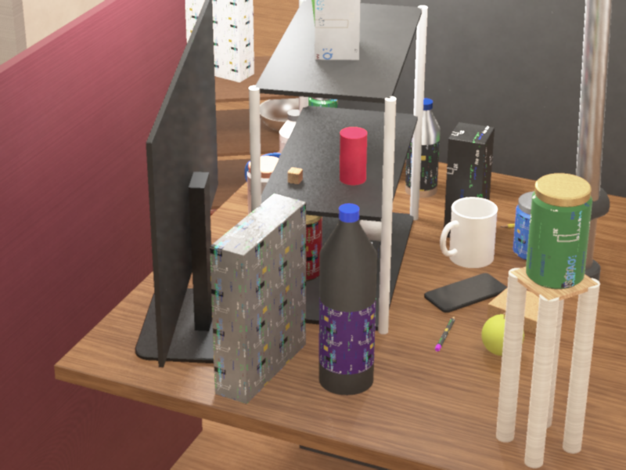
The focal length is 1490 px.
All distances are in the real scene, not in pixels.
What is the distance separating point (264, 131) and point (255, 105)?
1.494 metres

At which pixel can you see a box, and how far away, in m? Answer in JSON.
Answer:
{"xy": [468, 165], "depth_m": 2.709}

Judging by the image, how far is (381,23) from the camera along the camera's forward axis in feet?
8.482

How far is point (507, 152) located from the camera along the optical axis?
304.9cm

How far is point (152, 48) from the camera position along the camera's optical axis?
10.065 ft

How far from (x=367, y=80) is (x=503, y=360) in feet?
1.663

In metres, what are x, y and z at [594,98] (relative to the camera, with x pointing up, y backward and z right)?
(0.227, -2.470, 0.468)

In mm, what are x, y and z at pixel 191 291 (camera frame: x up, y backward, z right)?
(-99, -2602, -213)

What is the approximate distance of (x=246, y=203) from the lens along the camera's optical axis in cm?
291.3

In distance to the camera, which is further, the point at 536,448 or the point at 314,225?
the point at 314,225

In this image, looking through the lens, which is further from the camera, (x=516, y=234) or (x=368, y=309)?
(x=516, y=234)

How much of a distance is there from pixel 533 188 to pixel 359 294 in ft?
2.700

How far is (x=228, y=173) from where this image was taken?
395.1 centimetres

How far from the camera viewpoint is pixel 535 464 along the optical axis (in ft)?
7.171

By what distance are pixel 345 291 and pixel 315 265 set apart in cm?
37.5

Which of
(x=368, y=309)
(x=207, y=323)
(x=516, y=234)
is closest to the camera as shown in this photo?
(x=368, y=309)

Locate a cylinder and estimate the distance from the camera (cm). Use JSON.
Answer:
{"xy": [353, 156], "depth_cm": 247.8}

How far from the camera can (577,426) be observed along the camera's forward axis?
219.6 cm

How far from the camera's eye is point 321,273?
7.459 feet
